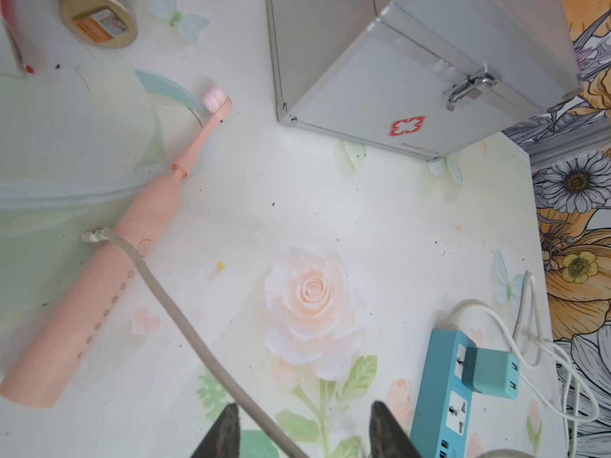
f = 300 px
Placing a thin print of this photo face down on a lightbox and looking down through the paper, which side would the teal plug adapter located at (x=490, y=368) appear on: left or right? left
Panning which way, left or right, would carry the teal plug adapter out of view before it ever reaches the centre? left
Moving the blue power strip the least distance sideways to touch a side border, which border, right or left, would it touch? right
